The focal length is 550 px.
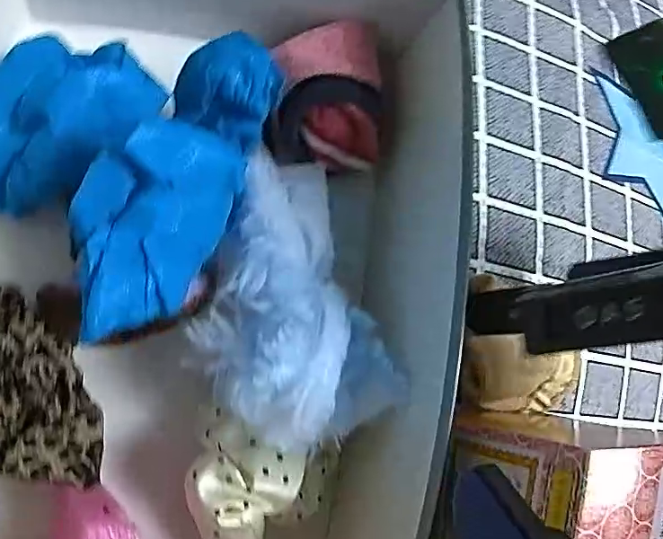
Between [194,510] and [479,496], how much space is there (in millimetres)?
139

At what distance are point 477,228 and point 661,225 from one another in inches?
6.80

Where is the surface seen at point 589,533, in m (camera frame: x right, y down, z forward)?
(0.078, 0.072, 0.134)

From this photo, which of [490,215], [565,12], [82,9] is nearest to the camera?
[82,9]

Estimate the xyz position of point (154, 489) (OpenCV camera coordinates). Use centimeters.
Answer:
(-8.0, 10.2, 23.2)

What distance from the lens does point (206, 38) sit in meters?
0.270

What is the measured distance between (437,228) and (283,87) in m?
0.092

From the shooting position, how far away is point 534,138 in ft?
1.073

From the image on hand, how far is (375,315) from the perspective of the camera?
25.3cm

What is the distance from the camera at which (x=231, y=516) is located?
191mm

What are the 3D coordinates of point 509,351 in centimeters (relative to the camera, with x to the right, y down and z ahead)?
(8.7, 3.8, 25.4)

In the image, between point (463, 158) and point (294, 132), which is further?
point (294, 132)

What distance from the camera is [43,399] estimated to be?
0.197 m

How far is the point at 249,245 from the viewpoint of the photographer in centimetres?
21.6

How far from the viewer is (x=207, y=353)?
197mm

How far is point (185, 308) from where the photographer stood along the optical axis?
20.9 centimetres

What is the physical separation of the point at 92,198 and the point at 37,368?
86 millimetres

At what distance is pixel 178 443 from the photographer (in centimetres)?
23.8

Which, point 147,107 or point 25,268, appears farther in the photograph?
point 25,268

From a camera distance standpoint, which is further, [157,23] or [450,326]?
[157,23]

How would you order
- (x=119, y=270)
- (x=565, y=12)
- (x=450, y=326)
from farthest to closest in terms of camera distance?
(x=565, y=12) → (x=450, y=326) → (x=119, y=270)

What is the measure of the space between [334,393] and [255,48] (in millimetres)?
136

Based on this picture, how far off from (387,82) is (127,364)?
19.8 cm
